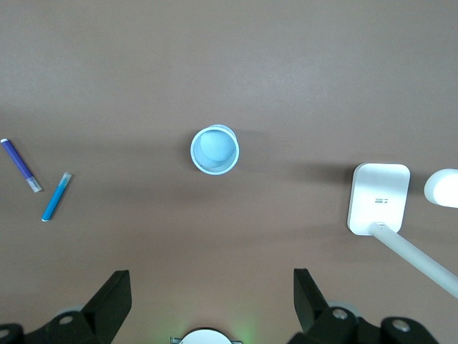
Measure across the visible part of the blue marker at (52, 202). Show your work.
True size ≈ 13.1 cm
Opposite edges: (44, 221), (68, 172)
Size in pixels = √((68 - 44)² + (221 - 172)²) = 55 px
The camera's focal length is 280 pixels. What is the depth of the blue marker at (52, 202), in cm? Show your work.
Distance = focal length × true size / size in pixels = 280 × 13.1 / 55 = 66.7 cm
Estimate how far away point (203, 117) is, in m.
0.59
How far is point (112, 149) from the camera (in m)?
0.61
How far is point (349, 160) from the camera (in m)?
0.61
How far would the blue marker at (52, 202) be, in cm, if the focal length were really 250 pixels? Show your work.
Distance = focal length × true size / size in pixels = 250 × 13.1 / 55 = 59.5 cm
